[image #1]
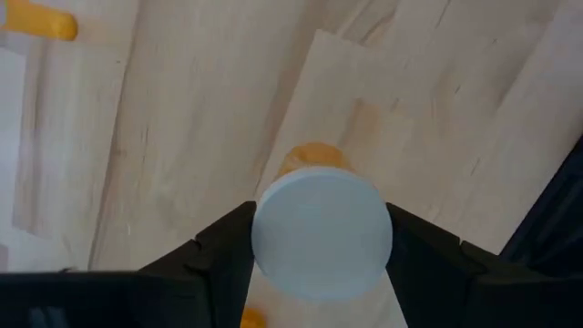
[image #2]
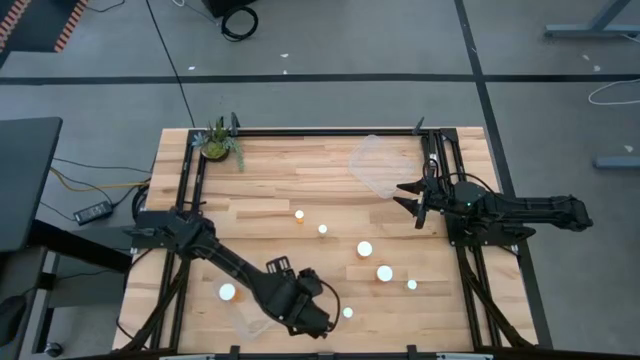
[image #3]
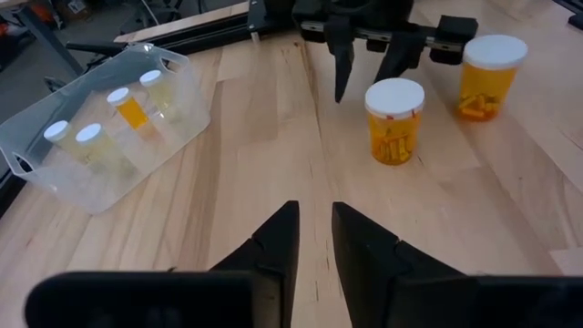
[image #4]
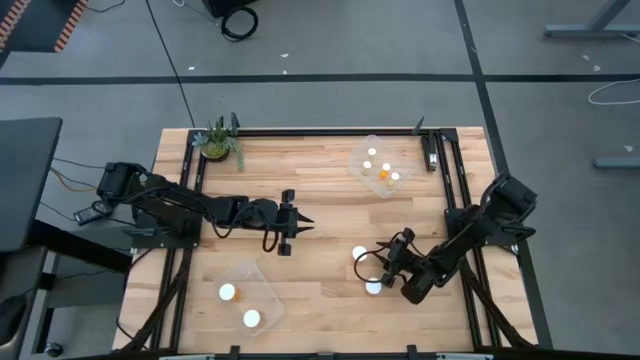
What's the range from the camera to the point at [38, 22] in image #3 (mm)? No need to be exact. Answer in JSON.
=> {"value_mm": 2243}
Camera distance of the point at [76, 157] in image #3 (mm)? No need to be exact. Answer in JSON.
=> {"value_mm": 292}
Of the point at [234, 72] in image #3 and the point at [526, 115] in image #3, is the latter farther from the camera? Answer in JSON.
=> {"value": false}
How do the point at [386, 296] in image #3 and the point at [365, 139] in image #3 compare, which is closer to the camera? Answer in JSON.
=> {"value": "point at [386, 296] in image #3"}
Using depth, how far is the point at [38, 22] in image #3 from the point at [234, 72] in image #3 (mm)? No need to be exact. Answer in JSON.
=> {"value_mm": 2756}
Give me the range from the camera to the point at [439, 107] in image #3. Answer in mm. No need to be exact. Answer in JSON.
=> {"value_mm": 313}
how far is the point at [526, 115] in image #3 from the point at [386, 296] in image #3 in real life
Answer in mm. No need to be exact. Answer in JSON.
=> {"value_mm": 311}
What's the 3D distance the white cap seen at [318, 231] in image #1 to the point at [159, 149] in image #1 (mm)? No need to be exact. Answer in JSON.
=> {"value_mm": 212}
